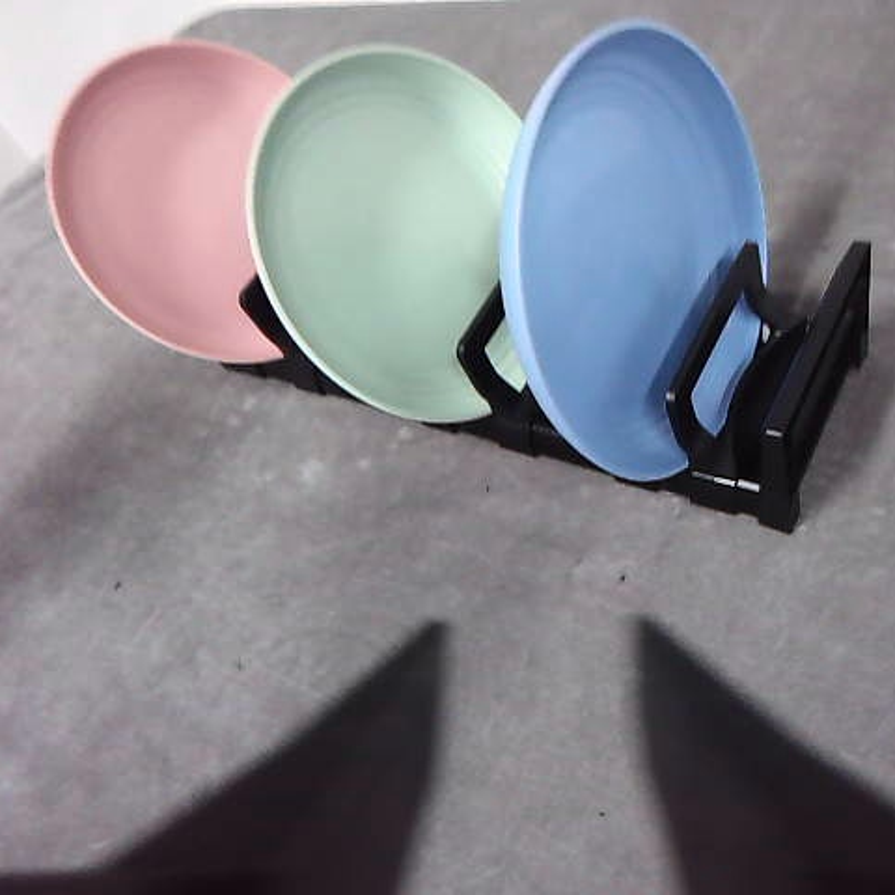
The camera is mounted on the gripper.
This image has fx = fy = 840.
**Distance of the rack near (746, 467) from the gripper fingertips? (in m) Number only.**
0.290

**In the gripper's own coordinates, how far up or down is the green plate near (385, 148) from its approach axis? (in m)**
0.057 up

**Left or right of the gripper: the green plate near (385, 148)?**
left

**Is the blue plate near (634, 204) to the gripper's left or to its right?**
right

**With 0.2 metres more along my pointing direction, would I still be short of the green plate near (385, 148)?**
yes

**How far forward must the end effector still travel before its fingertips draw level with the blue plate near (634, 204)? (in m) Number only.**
0.302

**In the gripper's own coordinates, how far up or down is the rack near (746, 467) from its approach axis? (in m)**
0.081 down

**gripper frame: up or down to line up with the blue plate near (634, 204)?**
up

